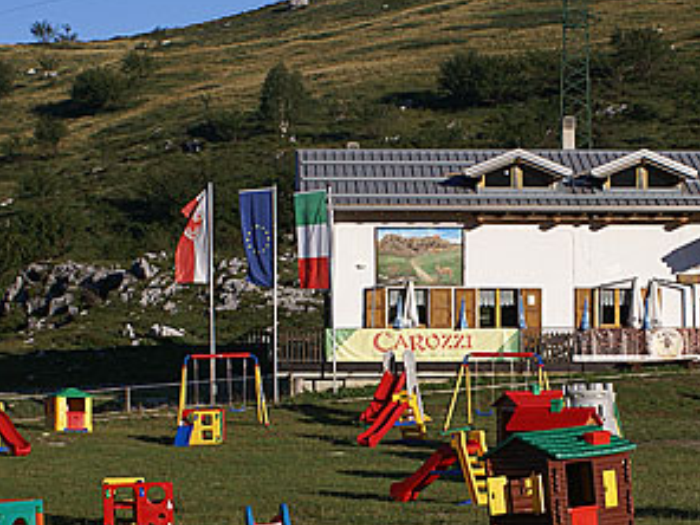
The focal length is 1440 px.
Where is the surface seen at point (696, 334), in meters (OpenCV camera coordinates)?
(9.87, 2.04, 40.46)

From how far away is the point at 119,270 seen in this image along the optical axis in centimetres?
6119

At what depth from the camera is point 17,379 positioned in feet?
158

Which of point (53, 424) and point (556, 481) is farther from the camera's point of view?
point (53, 424)

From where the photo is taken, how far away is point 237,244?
2592 inches

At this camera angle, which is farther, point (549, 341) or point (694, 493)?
point (549, 341)

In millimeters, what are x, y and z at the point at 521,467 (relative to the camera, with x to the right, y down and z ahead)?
(1893, 2260, 15744)

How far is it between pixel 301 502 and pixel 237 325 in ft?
118

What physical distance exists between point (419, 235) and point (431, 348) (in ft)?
12.6

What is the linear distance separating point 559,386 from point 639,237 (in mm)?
7369

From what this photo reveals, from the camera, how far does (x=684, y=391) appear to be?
3585cm

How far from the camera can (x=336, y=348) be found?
131 feet

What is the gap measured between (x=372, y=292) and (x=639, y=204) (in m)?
8.40

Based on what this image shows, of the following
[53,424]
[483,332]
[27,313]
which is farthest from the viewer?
[27,313]

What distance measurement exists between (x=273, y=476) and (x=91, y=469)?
12.6ft

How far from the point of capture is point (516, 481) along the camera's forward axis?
15.6 metres

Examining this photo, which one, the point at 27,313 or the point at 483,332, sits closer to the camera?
the point at 483,332

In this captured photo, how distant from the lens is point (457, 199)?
42454 millimetres

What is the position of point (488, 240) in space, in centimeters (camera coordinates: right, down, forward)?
(412, -67, 4276)

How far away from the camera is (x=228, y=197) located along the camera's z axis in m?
73.0

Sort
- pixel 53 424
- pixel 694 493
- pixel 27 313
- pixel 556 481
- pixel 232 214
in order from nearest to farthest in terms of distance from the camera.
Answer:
pixel 556 481
pixel 694 493
pixel 53 424
pixel 27 313
pixel 232 214

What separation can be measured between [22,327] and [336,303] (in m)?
20.1

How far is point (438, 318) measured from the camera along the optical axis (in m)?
42.6
